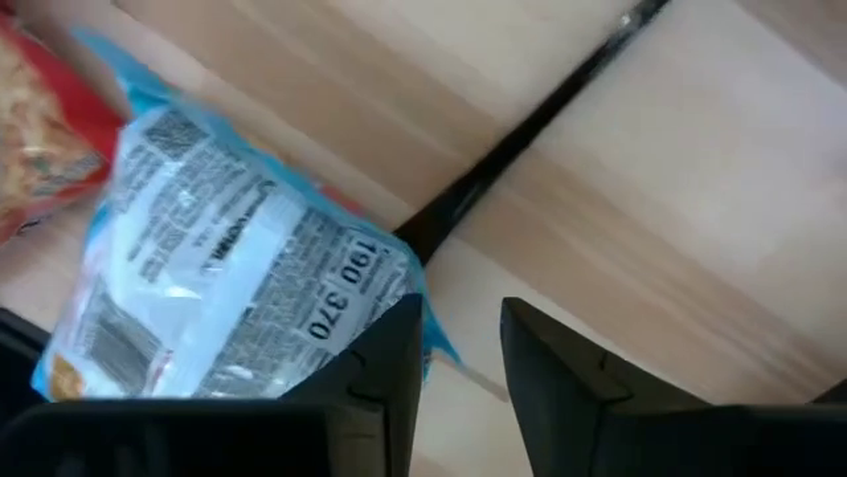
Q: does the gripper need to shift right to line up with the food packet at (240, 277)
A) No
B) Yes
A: A)
